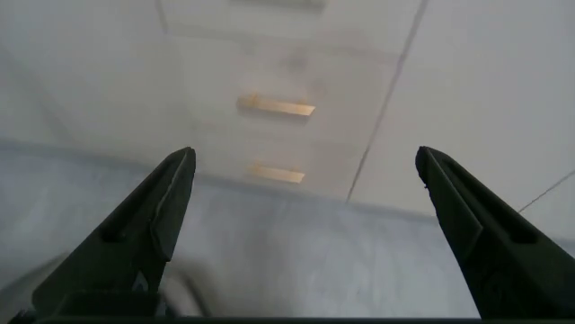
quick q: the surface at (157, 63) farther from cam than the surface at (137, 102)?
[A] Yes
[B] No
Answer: [B]
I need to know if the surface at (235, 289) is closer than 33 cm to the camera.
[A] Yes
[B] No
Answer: [B]
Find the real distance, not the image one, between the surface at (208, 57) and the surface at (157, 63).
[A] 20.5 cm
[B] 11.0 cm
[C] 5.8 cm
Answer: [B]
